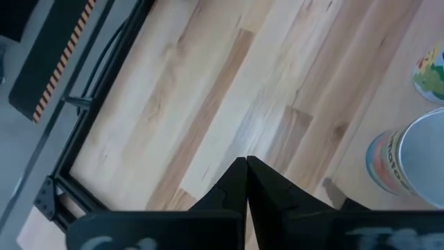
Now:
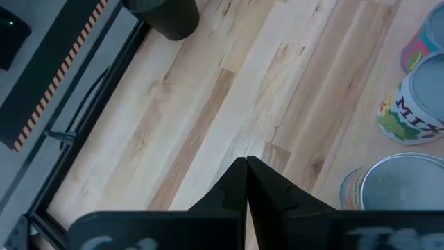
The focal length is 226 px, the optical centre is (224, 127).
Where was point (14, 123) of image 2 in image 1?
[31, 95]
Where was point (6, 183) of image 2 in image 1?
[29, 152]
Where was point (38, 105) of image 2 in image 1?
[52, 77]
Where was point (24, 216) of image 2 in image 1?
[49, 177]
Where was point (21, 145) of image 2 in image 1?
[39, 116]
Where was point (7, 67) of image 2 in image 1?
[18, 38]
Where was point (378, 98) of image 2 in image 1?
[416, 55]
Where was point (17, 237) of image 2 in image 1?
[45, 196]
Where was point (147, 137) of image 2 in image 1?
[163, 102]
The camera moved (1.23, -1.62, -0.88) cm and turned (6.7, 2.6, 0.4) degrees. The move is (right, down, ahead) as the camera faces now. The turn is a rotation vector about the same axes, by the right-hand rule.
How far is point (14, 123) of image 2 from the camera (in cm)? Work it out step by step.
In image 1: (31, 95)
Lens distortion: small
Without the rotation = (31, 95) rotated by (-6.7, -2.6, -0.4) degrees = (14, 122)
Parallax in y = 122 - 123 = -1 px, too small to triangulate
Estimated depth ~ 195.7 cm
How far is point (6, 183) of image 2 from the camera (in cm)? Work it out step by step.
In image 1: (29, 152)
Lens distortion: small
Without the rotation = (29, 152) rotated by (-6.7, -2.6, -0.4) degrees = (6, 182)
Parallax in y = 182 - 183 = -1 px, too small to triangulate
Estimated depth ~ 180.2 cm
